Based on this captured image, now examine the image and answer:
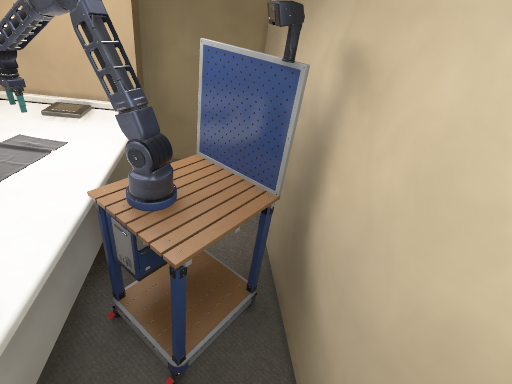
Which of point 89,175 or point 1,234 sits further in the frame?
point 89,175

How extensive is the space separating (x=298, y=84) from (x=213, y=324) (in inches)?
48.45

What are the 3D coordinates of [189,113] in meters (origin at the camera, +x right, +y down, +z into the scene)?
(-0.709, -0.837, 3.012)

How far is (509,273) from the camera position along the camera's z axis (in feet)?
1.565

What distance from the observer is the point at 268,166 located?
51.24 inches

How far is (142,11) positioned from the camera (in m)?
2.477

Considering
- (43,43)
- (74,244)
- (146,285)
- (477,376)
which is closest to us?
(477,376)

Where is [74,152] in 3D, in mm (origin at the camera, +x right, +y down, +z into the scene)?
(-1033, -225, 1608)

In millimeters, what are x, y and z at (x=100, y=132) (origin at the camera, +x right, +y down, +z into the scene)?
(-1033, -395, 1877)

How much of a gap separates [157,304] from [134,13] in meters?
1.987

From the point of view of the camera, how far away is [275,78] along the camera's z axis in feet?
3.678

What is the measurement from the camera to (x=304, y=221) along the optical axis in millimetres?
1448

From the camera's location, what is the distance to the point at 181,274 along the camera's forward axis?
3.183 ft

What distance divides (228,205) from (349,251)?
20.59 inches

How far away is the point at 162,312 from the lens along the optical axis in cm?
148.9

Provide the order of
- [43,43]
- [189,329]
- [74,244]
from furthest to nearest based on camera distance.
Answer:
[43,43]
[189,329]
[74,244]

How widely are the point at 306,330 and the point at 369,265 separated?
0.652m

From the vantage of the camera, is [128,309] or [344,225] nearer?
[344,225]

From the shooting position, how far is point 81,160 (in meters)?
1.547

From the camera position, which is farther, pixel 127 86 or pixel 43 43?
pixel 43 43

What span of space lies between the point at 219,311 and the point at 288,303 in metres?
0.399

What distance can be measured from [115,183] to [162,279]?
0.700 metres

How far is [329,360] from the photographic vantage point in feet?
3.611
